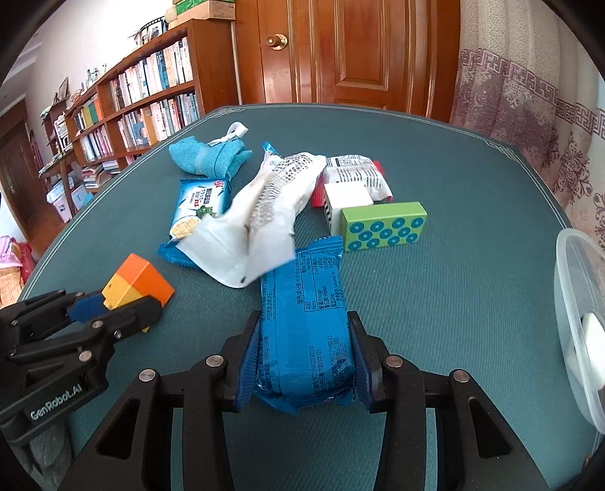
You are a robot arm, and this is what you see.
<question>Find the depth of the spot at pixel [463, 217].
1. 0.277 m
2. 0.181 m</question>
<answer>2. 0.181 m</answer>
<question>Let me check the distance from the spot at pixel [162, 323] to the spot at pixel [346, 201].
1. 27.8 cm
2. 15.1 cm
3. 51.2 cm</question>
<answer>2. 15.1 cm</answer>
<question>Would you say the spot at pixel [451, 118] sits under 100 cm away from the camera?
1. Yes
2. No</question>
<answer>1. Yes</answer>
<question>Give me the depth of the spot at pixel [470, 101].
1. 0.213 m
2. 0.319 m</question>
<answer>2. 0.319 m</answer>
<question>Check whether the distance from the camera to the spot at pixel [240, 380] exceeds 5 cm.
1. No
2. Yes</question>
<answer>2. Yes</answer>
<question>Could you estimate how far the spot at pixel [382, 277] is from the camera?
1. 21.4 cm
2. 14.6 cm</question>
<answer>2. 14.6 cm</answer>
